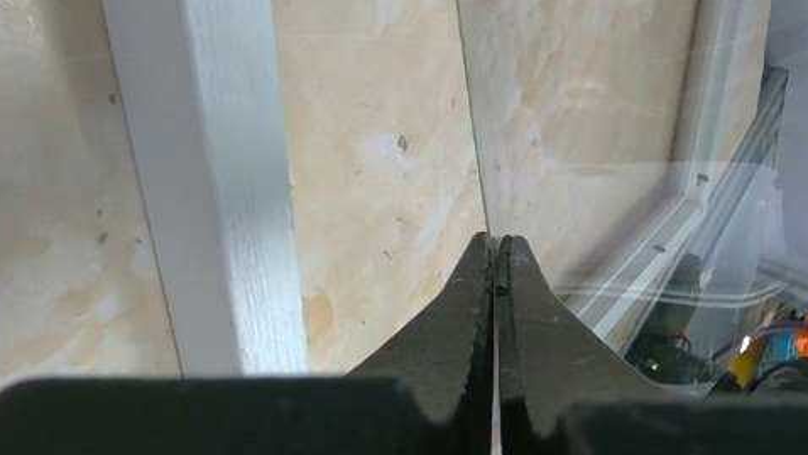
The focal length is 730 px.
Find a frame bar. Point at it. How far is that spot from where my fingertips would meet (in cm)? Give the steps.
Where the fingertips would meet: at (499, 254), depth ≈ 14.9 cm
Frame bar: at (212, 58), depth ≈ 12.4 cm
Forward = object depth − fingertip depth = 12.4 − 14.9 = -2.5 cm
Right of the fingertips ≈ -4.9 cm
Down from the fingertips ≈ -3.6 cm
Distance = √(forward² + right² + down²) = √((-2.5)² + (-4.9)² + (-3.6)²) = 6.6 cm
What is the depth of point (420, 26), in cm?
21.0
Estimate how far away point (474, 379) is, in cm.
8.0
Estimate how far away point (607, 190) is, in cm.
38.0
